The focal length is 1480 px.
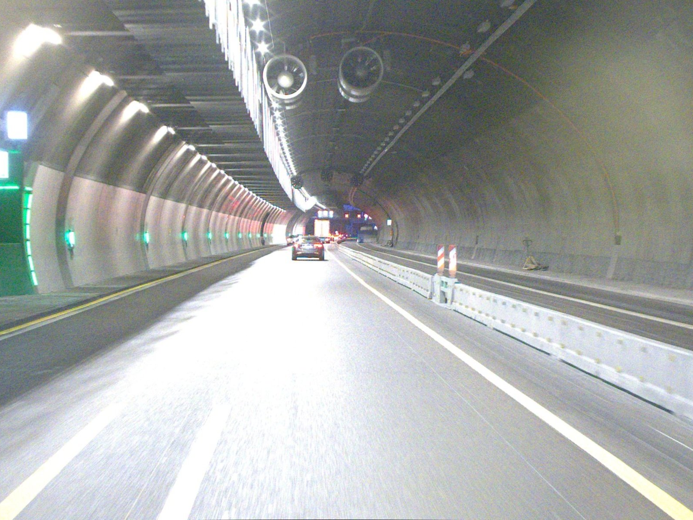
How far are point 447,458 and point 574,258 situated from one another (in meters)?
49.5

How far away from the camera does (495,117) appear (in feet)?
206

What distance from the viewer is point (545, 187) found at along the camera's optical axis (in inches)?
2575

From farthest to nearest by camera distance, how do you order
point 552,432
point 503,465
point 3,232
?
point 3,232 → point 552,432 → point 503,465

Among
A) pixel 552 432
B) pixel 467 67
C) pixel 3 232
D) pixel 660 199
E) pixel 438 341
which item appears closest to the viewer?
pixel 552 432

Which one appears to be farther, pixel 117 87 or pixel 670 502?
pixel 117 87

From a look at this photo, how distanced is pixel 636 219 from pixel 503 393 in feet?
116

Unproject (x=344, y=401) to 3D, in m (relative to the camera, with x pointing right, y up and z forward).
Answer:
(-0.02, -1.27, 13.43)

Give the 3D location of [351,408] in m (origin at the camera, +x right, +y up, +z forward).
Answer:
(0.04, -1.26, 12.65)

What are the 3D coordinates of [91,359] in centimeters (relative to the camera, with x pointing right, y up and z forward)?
(-302, -117, 1751)

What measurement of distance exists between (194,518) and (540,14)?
3353 centimetres

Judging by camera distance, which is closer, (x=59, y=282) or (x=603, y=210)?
(x=59, y=282)

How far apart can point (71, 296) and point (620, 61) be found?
53.4 feet

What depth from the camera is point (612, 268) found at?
51277mm

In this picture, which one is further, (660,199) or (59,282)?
(660,199)

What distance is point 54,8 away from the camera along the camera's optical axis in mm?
24190

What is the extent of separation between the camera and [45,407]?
1253 centimetres

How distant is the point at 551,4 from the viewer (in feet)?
124

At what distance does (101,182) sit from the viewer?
4263 centimetres

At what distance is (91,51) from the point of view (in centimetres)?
3016

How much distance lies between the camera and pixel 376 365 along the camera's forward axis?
17.0 metres

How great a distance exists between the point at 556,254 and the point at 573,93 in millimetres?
17580

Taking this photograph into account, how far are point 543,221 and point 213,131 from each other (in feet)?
64.7
